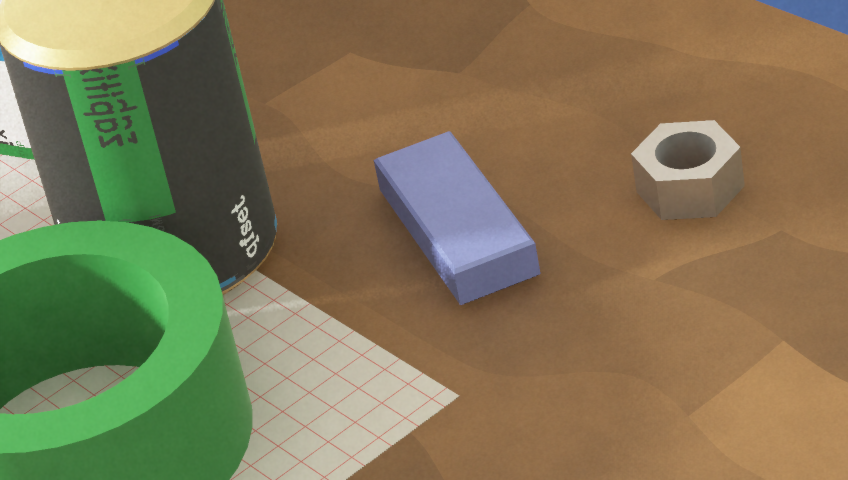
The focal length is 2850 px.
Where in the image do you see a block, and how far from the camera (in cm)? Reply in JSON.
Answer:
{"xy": [457, 218], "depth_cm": 95.7}

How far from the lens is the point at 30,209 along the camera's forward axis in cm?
102.6

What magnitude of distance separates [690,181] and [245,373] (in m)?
0.161

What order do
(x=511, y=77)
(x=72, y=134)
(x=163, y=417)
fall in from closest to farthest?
(x=163, y=417), (x=72, y=134), (x=511, y=77)

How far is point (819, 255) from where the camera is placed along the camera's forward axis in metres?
0.937

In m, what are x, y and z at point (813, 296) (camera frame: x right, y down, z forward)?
(0.126, 0.018, 0.921)

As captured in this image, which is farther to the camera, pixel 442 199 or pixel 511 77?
pixel 511 77

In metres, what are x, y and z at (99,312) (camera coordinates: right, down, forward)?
(-0.106, 0.024, 0.935)

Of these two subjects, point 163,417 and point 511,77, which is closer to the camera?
point 163,417

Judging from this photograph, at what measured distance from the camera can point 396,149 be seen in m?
1.020

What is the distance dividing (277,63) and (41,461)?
0.873ft

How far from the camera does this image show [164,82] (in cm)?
90.9

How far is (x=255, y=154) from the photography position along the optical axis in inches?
37.83

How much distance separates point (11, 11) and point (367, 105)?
16.6cm

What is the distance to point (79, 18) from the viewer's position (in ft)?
3.000

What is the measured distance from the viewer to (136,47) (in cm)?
90.0

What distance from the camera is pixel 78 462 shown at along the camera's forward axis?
85.3 centimetres

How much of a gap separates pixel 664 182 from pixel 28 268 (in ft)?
0.697
